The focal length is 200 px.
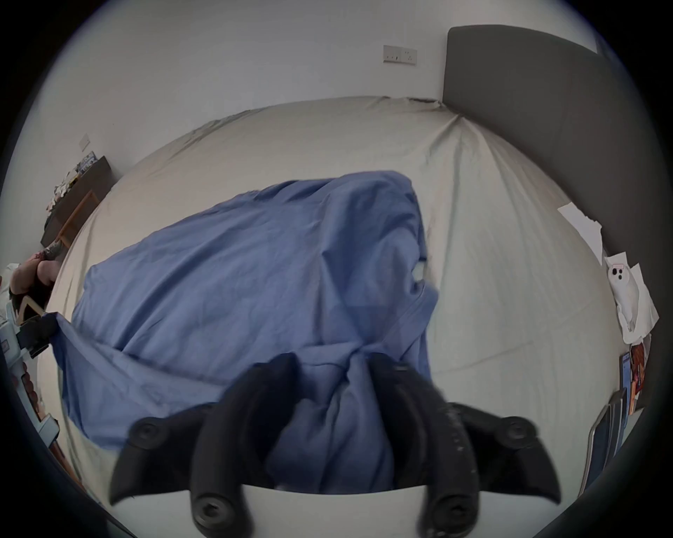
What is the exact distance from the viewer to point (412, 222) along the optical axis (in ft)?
0.597

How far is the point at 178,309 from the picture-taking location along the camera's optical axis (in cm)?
15.8

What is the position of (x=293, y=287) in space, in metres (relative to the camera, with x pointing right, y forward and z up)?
(-0.036, 0.166, -0.015)

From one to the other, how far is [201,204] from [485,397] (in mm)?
425

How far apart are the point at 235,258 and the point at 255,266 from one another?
0.027 meters

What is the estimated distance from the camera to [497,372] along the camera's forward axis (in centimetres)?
11.4

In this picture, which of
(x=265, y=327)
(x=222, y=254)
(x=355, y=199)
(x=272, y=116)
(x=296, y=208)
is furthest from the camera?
(x=272, y=116)

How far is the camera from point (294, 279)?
17.0cm

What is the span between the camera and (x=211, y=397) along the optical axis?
11.3cm

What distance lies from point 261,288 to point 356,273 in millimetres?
84

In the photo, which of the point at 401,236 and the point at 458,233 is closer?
the point at 401,236

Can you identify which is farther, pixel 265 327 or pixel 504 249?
pixel 504 249

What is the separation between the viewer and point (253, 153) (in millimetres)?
357

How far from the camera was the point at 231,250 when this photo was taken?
7.58 inches

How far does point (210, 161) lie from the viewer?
14.89 inches

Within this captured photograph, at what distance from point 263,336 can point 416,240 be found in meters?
0.159

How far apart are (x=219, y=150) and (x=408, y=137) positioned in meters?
0.482

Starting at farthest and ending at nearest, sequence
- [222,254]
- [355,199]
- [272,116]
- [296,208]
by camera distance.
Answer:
1. [272,116]
2. [296,208]
3. [222,254]
4. [355,199]

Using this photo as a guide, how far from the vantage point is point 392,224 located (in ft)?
0.592

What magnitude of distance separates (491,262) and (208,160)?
0.595m

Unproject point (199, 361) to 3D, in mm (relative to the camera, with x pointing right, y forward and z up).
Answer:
(-115, 130, -78)

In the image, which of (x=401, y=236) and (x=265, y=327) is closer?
(x=265, y=327)

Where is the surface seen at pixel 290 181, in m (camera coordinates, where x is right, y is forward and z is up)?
(-0.059, 0.232, 0.111)
